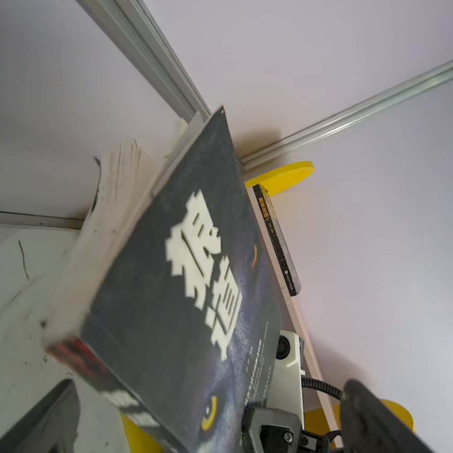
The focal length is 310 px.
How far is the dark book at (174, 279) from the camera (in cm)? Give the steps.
Physical size ≈ 14.7 cm
Edges: (141, 427), (212, 116)
Size in pixels = √((212 - 141)² + (427 - 116)²) = 319 px
Distance = focal length · physical size / size in pixels = 310 · 14.7 / 319 = 14.3 cm
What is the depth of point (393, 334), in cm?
70.1
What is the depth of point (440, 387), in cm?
67.4
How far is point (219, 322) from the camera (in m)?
0.18
